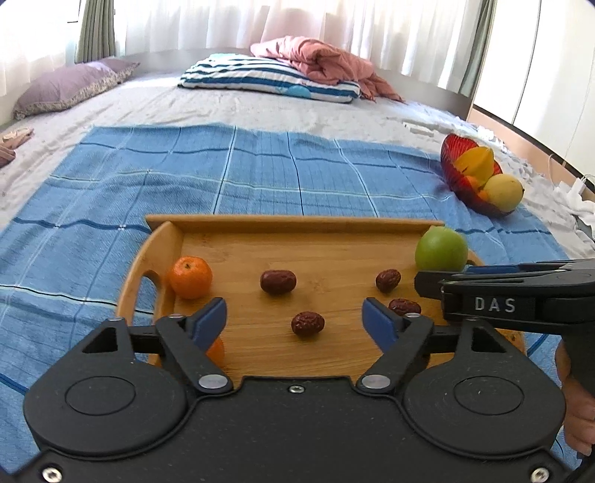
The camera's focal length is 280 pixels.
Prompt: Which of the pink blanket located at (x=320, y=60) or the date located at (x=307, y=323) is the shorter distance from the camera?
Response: the date

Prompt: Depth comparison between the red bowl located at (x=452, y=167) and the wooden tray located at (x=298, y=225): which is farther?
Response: the red bowl

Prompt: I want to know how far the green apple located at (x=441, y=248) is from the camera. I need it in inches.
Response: approximately 10.1 inches

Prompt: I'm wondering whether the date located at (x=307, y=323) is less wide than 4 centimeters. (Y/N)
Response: Y

